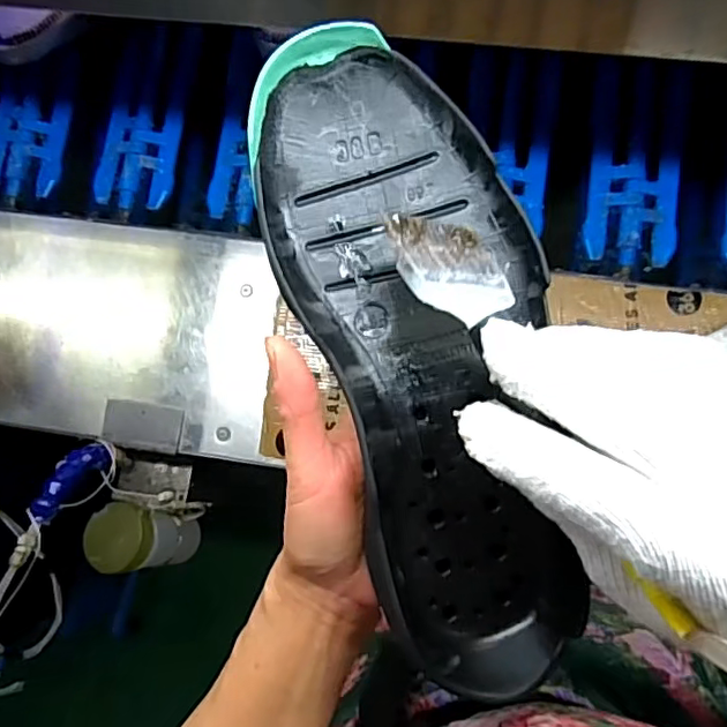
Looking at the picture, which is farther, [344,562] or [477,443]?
[344,562]

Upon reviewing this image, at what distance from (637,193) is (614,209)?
0.029 meters

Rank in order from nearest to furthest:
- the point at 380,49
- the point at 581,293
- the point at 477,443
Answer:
the point at 477,443, the point at 380,49, the point at 581,293

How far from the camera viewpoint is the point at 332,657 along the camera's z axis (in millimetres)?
305

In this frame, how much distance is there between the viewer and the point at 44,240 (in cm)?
73.3

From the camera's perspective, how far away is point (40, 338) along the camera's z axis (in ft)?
2.369

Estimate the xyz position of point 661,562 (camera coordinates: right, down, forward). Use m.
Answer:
(0.089, 0.059, 0.197)

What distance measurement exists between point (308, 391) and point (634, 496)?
0.398 feet

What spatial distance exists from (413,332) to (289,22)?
25.12 inches

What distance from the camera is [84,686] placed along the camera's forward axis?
1.535 meters

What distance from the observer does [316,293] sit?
0.269 metres

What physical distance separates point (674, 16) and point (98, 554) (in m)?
0.826

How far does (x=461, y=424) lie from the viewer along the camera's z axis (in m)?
0.226

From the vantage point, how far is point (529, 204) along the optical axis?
0.722m

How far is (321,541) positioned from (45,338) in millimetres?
567

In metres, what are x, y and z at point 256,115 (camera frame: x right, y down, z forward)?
(-0.042, -0.097, 0.257)

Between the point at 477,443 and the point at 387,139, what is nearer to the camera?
the point at 477,443

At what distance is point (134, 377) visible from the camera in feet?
2.330

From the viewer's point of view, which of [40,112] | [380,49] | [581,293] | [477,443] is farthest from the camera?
[40,112]

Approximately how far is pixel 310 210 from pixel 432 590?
0.166 meters

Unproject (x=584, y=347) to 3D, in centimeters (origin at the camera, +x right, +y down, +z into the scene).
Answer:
(7.5, -0.5, 22.5)

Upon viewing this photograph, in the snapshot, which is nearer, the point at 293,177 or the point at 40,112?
the point at 293,177

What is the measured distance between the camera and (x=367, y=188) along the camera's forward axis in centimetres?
27.3
